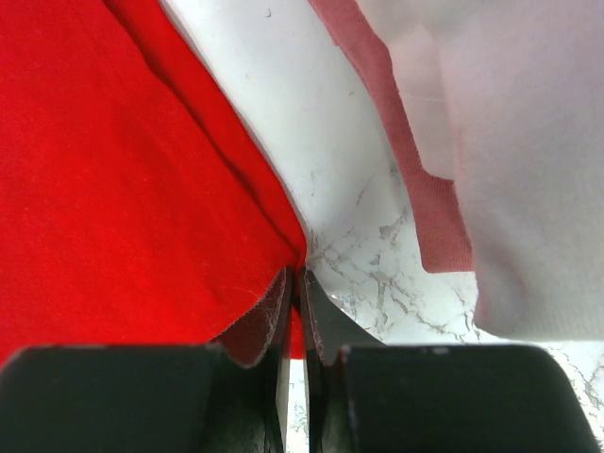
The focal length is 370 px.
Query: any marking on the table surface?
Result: grey marbled veins on white
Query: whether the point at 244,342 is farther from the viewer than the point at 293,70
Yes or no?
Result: No.
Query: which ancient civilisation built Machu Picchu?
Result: the Inca
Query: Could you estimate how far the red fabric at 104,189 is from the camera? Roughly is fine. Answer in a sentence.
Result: It's 16 centimetres away.
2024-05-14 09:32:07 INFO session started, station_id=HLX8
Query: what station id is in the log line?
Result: The station id is HLX8.
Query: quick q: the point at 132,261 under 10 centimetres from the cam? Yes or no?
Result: No.
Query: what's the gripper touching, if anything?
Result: the edge of a red cloth
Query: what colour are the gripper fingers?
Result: black
